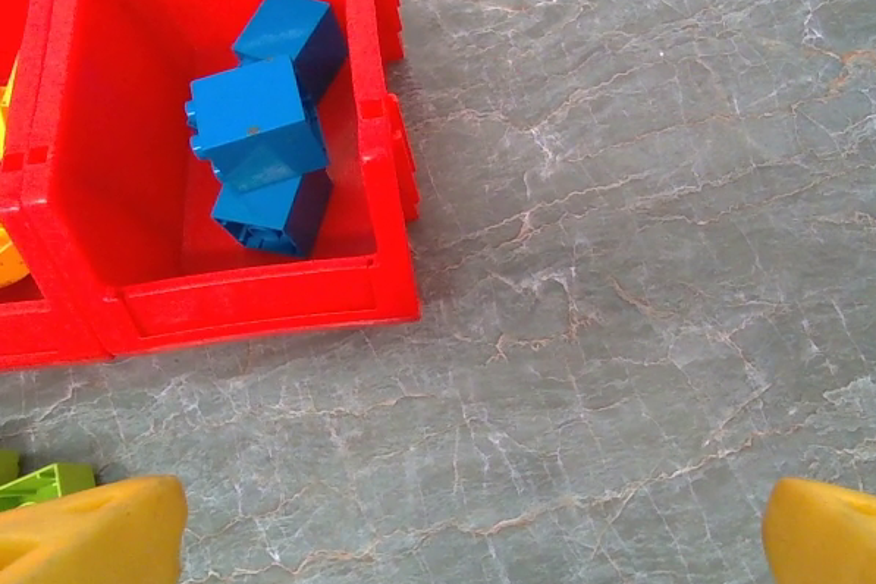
Poking the green lego @ (53, 482) so it drifts away from the small blue lego @ (258, 134): left or right side, as the camera sees it?
right

After exchanging the two side halves of this picture, would the left half contain the small blue lego @ (258, 134)?
no

When listing objects in order starting from the image's right edge, does the green lego @ (53, 482) come after or before the gripper?
after

Which of the small blue lego @ (258, 134) or the small blue brick @ (291, 24) has the larger y coordinate if y increases upward in the image?
the small blue brick

